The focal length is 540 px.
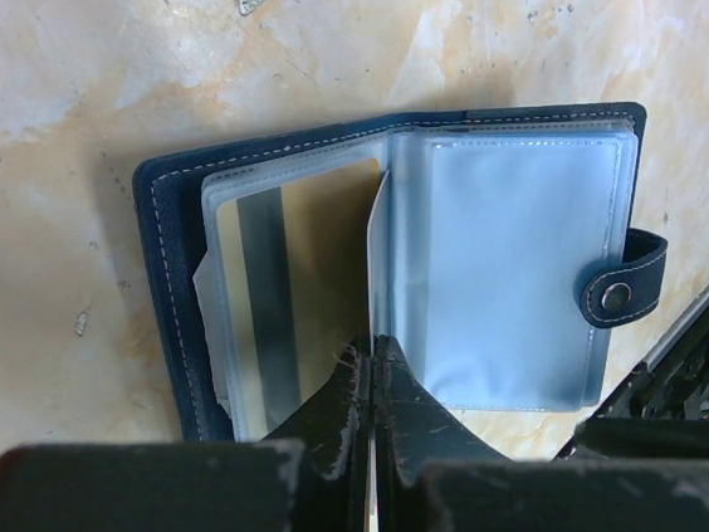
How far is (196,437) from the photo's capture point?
15.4 cm

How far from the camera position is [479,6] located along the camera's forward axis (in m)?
0.168

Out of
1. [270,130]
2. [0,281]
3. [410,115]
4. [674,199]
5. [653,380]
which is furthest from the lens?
[653,380]

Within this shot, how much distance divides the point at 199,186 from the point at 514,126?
0.093 meters

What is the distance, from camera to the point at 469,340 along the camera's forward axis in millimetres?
180

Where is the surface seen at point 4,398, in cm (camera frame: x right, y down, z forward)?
(-8.0, 3.0, 12.5)

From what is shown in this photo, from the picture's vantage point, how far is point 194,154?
0.427 feet

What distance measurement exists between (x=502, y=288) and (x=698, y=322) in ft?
0.803

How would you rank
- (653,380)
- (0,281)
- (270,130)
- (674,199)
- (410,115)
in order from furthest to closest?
(653,380), (674,199), (410,115), (270,130), (0,281)

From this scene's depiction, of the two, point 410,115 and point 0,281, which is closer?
point 0,281

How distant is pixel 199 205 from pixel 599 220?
115mm

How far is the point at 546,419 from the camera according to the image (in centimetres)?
27.3

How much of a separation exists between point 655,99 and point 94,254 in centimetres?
23.8

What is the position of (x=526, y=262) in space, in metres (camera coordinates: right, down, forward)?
(0.054, -0.001, 0.169)

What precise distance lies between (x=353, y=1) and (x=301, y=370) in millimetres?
105

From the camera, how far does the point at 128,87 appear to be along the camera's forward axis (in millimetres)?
120

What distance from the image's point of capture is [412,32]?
0.157m

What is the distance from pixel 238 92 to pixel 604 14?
150 mm

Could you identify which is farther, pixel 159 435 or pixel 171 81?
pixel 159 435

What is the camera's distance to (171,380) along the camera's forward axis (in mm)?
146

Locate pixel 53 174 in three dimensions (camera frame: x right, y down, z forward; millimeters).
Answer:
(-64, -19, 117)

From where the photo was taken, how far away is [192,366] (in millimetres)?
145
